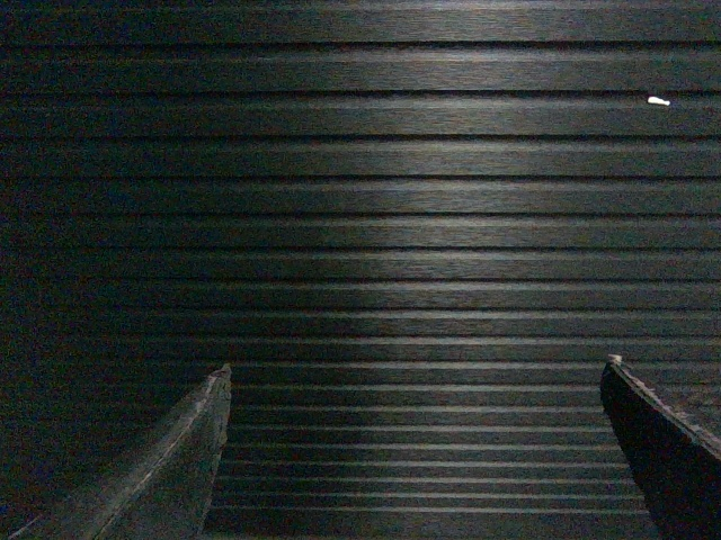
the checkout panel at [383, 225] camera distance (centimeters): 27.2
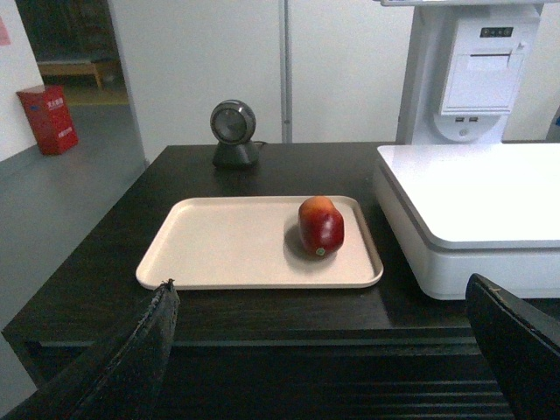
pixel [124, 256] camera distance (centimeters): 48.1
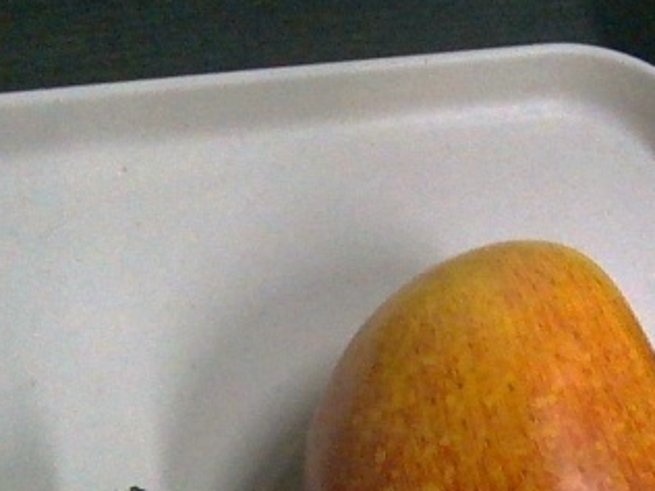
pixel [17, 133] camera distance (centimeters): 16.7
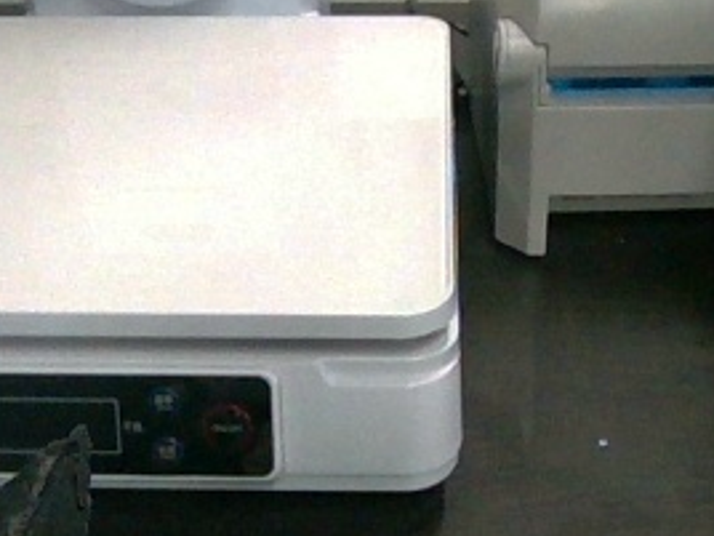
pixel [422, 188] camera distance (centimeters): 42.2
